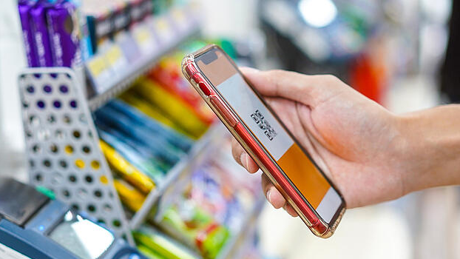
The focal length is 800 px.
Question: Tell me how far it is between the red phone case at (256, 147) and the smartphone at (265, 138).
Answer: 0.7 inches

Question: I'm curious how long the smartphone at (265, 138) is.
(1) 10.4 inches (2) 5.6 inches
Answer: 2

Question: How long is the red phone case at (256, 147) in actual size?
(1) 3.7 inches (2) 8.2 inches (3) 5.5 inches (4) 12.0 inches
Answer: 3

Question: Please tell me the depth of the smartphone at (265, 138) as seen from the camera.
(1) 19.8 inches (2) 41.5 inches
Answer: 1

Question: Please report the distance between the lens and the red phone case at (256, 147).
(1) 41.6 inches (2) 19.2 inches (3) 4.1 inches (4) 8.8 inches
Answer: 2

